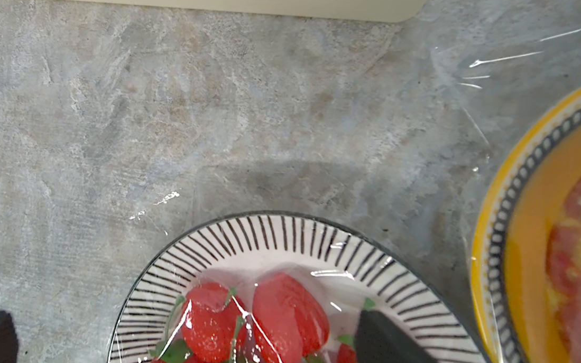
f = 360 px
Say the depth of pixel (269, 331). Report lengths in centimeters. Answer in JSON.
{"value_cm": 20.7}

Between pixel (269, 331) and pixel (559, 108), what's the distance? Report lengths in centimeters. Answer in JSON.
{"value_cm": 17.2}

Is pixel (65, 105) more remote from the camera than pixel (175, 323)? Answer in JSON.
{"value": true}

